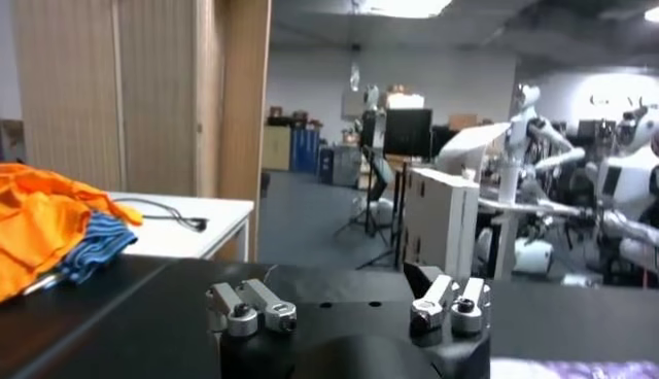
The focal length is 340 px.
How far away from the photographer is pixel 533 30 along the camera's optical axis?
21.122 feet

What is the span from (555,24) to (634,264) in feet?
20.565

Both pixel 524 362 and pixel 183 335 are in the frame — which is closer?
pixel 524 362

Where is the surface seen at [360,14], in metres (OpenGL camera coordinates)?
(0.632, 3.647, -6.992)

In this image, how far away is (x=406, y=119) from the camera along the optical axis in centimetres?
226.8

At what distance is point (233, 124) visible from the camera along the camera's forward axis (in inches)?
87.28

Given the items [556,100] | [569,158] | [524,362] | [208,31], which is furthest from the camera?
[556,100]

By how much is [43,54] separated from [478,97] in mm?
6894

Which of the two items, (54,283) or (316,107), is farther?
(316,107)

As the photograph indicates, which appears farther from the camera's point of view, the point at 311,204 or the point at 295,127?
the point at 295,127

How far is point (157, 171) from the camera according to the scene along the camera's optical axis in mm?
1943

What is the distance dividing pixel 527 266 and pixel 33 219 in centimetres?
307.2

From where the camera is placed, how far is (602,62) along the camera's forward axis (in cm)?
626.4

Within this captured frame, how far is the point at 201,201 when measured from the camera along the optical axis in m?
1.214

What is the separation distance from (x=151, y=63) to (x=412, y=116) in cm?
159.4

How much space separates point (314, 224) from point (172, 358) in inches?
138.21

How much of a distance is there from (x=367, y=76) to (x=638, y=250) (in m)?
6.176

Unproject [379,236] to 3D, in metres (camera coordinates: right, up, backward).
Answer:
(0.515, -0.479, -3.562)

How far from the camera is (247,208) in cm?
118.6

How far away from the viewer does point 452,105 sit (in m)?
6.977

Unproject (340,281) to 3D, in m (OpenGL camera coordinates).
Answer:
(0.018, -0.166, -0.619)

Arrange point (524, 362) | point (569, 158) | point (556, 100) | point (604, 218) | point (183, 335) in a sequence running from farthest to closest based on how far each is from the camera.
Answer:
point (556, 100), point (569, 158), point (604, 218), point (183, 335), point (524, 362)

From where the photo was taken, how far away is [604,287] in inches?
26.12
